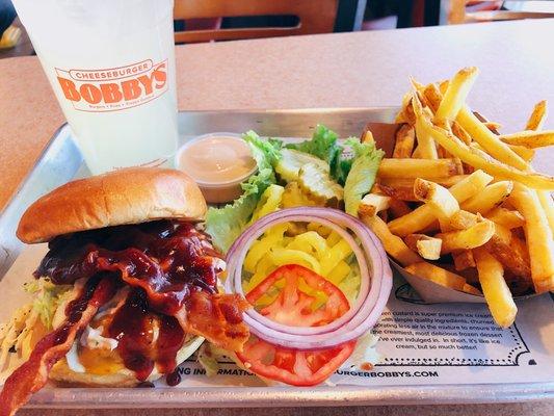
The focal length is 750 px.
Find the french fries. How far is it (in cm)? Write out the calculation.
Position in the image: (427, 211)
Endpoints: (393, 233), (489, 175)
Apparent size = √((489 − 393)² + (233 − 175)²) = 112 px
Physical size ≈ 6.4 cm
Depth = focal length × physical size ÷ apparent size = 750 × 6.4 ÷ 112 = 42.9 cm
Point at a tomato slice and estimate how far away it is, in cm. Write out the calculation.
Position in the image: (296, 315)
Endpoints: (290, 384), (302, 266)
Apparent size = √((302 − 290)² + (384 − 266)²) = 119 px
Physical size ≈ 6.6 cm
Depth = focal length × physical size ÷ apparent size = 750 × 6.6 ÷ 119 = 41.6 cm
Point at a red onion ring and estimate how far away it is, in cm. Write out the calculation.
Position in the image: (367, 286)
Endpoints: (228, 271), (390, 288)
Apparent size = √((390 − 228)² + (288 − 271)²) = 163 px
Physical size ≈ 9.3 cm
Depth = focal length × physical size ÷ apparent size = 750 × 9.3 ÷ 163 = 42.8 cm
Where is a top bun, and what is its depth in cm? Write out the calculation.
Position in the image: (112, 203)
Endpoints: (21, 219), (198, 188)
Apparent size = √((198 − 21)² + (219 − 188)²) = 180 px
Physical size ≈ 9.9 cm
Depth = focal length × physical size ÷ apparent size = 750 × 9.9 ÷ 180 = 41.2 cm
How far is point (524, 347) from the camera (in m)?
0.425
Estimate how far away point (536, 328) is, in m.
0.434
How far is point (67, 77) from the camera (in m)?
0.450
